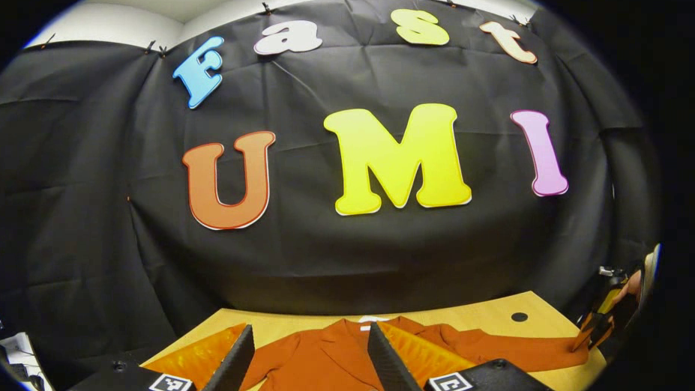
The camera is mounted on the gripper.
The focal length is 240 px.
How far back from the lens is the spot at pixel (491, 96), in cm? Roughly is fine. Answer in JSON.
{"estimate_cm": 54}
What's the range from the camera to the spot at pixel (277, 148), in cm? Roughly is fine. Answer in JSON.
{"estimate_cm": 62}
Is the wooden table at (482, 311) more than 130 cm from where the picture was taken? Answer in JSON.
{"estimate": false}
